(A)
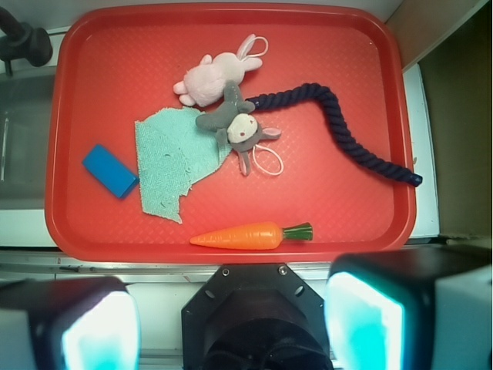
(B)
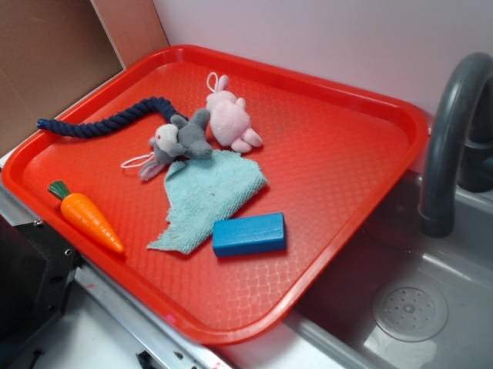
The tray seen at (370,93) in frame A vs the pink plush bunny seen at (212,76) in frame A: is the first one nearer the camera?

no

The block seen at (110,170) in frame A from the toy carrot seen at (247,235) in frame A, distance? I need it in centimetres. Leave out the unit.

15.9

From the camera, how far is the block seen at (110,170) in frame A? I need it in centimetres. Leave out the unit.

26.6

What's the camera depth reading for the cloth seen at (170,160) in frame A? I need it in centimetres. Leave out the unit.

27.6

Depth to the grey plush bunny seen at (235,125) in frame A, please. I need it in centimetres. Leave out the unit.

25.3

